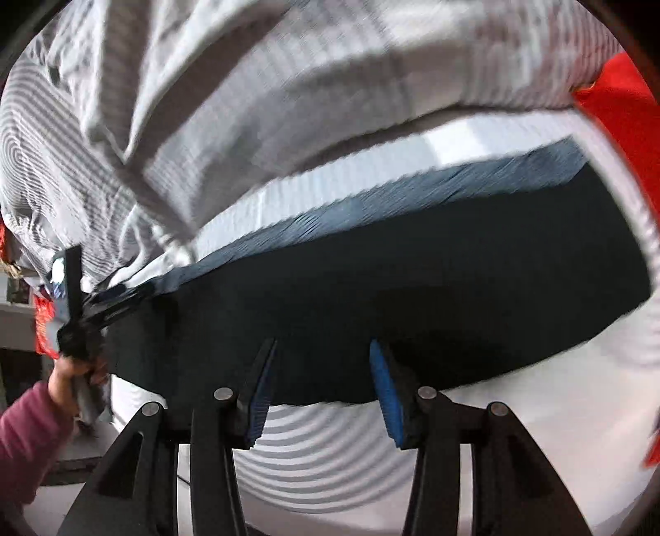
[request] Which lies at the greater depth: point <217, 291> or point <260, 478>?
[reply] point <217, 291>
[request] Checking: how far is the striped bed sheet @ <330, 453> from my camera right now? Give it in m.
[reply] 0.176 m
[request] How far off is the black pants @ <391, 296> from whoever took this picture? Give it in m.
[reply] 0.181 m
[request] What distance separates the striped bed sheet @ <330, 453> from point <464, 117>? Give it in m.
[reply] 0.323 m
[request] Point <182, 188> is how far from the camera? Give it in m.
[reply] 0.260 m
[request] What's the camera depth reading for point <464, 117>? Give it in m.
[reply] 0.177 m
